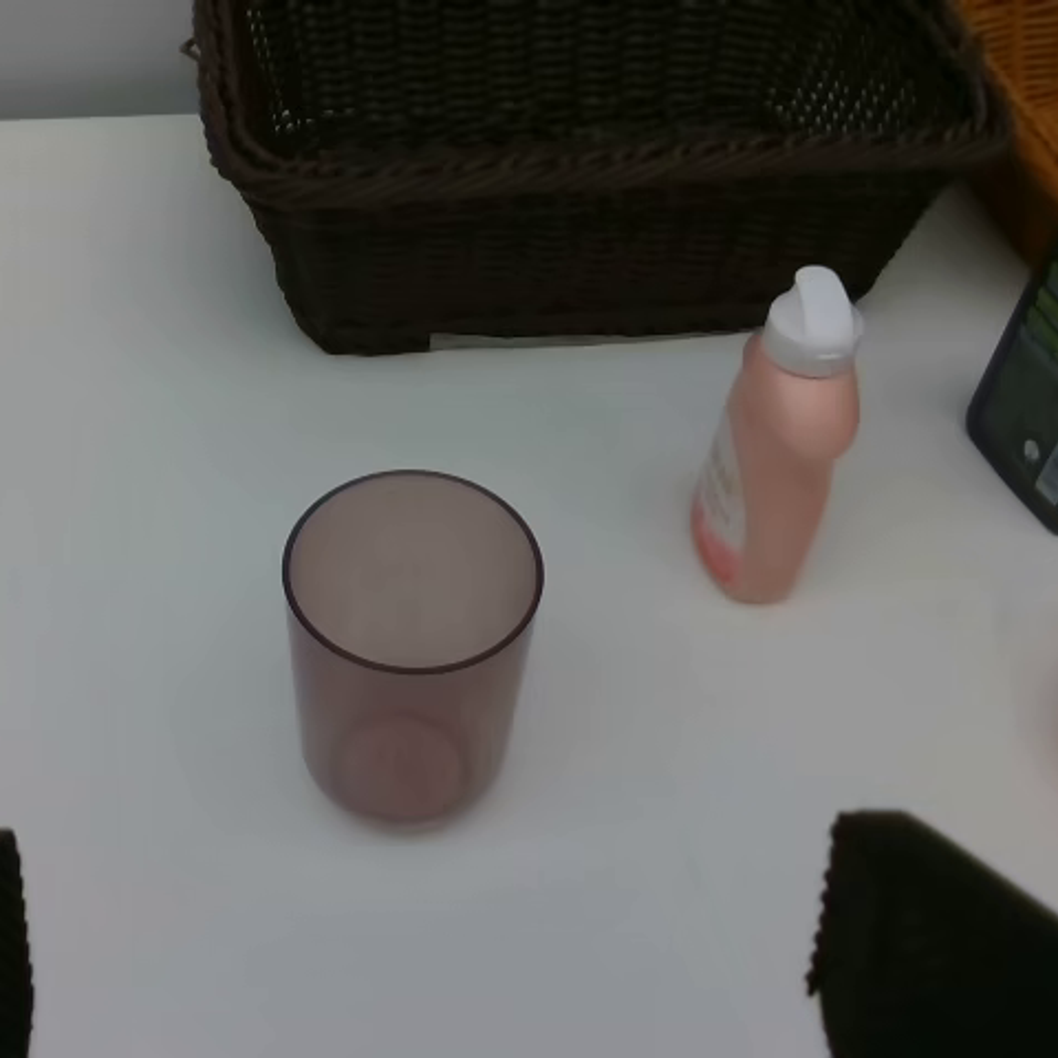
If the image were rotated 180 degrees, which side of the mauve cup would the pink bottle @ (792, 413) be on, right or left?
Left
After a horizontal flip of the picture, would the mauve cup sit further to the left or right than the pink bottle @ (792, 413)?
Right
